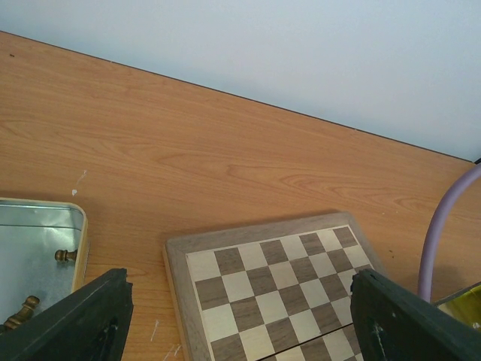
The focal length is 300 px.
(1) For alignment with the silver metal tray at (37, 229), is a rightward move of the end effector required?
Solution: no
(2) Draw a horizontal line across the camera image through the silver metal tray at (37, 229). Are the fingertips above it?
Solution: No.
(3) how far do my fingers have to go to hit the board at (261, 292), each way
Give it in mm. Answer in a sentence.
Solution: The gripper-frame move from the fingertips to the board at (261, 292) is 22 mm right, 178 mm down and 173 mm forward.
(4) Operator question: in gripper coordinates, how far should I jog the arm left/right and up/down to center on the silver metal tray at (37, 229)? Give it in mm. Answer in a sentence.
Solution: The in-plane displacement from the gripper axis to the silver metal tray at (37, 229) amounts to 215 mm left and 102 mm down.
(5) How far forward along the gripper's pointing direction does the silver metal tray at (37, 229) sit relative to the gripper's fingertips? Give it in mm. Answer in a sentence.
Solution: Along the tool axis, the silver metal tray at (37, 229) sits beyond the tool tip by 183 mm.
